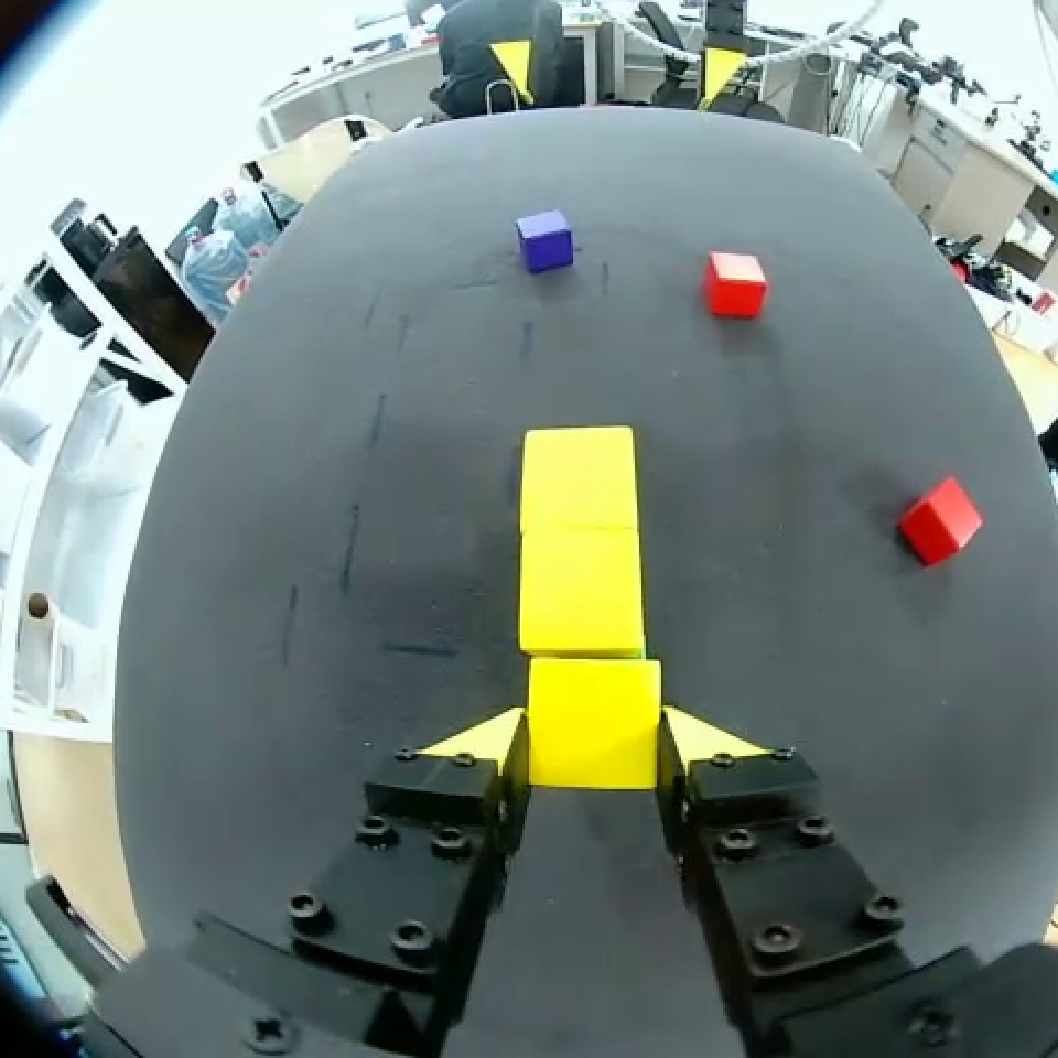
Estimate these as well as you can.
Horizontal move in the image needed to bring the plain yellow cube located at (578,472) to the red cube located at (940,523): right.
direction to move the red cube located at (940,523) to reach the purple cube located at (543,232), left or right: left
the depth move for the plain yellow cube located at (578,472) to reach the red cube located at (940,523), relative to the camera, is farther
the on-screen vertical direction for getting the purple cube located at (543,232) to the plain yellow cube located at (578,472) is down
the on-screen vertical direction for getting the purple cube located at (543,232) to the red cube located at (940,523) is down
Judged by distance to the camera, the plain yellow cube located at (578,472) versus the purple cube located at (543,232) is closer.
